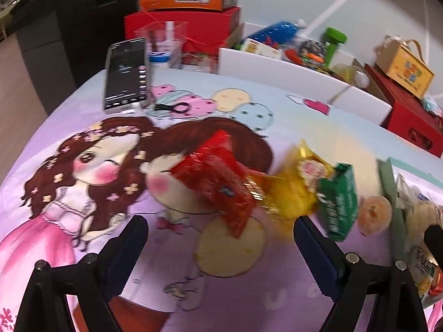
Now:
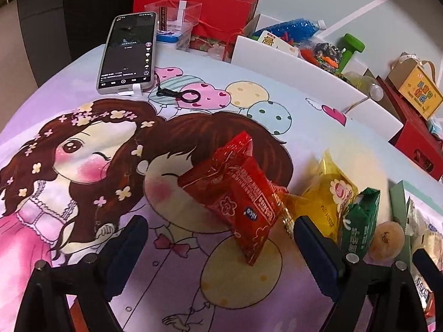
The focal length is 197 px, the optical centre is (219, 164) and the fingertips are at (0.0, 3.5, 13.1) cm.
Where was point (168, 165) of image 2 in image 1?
[165, 164]
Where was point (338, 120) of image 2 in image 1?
[320, 111]
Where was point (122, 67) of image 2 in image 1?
[122, 90]
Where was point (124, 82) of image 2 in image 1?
[125, 102]
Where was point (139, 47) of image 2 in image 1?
[134, 70]
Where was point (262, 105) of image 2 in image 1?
[245, 107]
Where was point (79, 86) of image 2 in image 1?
[87, 109]
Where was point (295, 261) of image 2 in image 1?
[278, 236]
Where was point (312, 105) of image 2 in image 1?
[293, 100]
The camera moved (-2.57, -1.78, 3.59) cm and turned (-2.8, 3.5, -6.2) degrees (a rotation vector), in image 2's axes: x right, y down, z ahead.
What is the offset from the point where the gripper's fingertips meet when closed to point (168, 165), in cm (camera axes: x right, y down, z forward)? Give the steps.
Same point in image 1: (165, 164)
Lens distortion: small
Corrected for the turn = (165, 164) rotated by (2.8, -3.5, 6.2) degrees = (153, 148)
Shift in y = 148 − 165 = -17 px
Pixels from centre = 148 − 164 = -16 px
Depth = (focal length × move down − pixels from centre × move ahead) ÷ shift = (197 × (-1.78) − (-16) × 3.59) ÷ (-17) = (-350.66 − (-57.44)) ÷ (-17) = -293.22 ÷ (-17) = 17.2 cm
Right of the camera = (x − centre x) × depth ÷ focal length = (168 − 219) × 17.2 ÷ 197 = -4.5 cm
Down from the camera = (y − centre y) × depth ÷ focal length = (165 − 164) × 17.2 ÷ 197 = 0.1 cm
From the fingertips = (right, down, depth) − fingertips = (-4.5, 0.1, 17.2) − (0.0, 3.5, 13.1) = (-4.5, -3.4, 4.1) cm
Would the fingertips close on that exact spot? no
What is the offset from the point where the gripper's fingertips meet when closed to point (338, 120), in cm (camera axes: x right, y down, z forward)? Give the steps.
Same point in image 1: (320, 111)
Lens distortion: too large to triangulate
Depth by eye ≈ 27.3 cm
Right of the camera ≈ 19.5 cm
Down from the camera ≈ -7.2 cm
From the fingertips = (right, down, depth) − fingertips = (19.5, -7.2, 27.3) − (0.0, 3.5, 13.1) = (19.5, -10.7, 14.2) cm
Would the fingertips close on that exact spot? no
